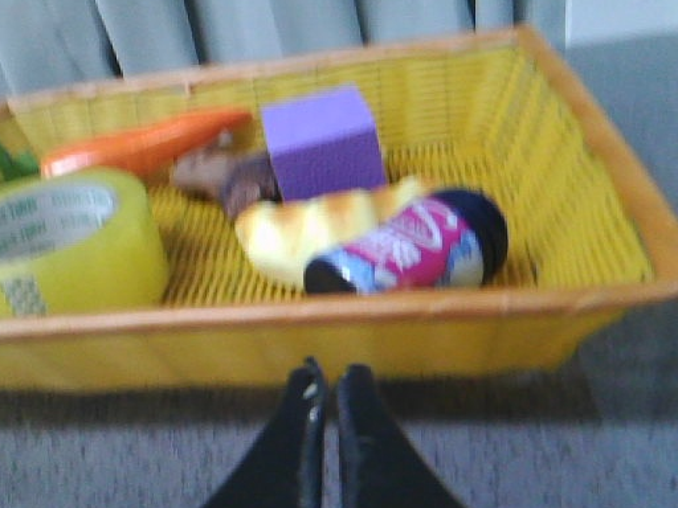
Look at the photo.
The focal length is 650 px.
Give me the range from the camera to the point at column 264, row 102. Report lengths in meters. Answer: The estimated depth of the point at column 264, row 102 from the camera is 0.448 m.
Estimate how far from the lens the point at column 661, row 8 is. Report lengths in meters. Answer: The z-distance from the camera to the point at column 661, row 8 is 0.588 m.
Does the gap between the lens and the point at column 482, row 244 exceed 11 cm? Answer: Yes.
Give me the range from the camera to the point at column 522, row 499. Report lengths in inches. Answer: The point at column 522, row 499 sits 8.9 in from the camera.
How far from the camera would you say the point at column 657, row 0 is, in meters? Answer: The range from the camera to the point at column 657, row 0 is 0.585 m.
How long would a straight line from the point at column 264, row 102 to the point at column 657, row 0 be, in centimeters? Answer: The real-world distance between the point at column 264, row 102 and the point at column 657, row 0 is approximately 38.2 cm.
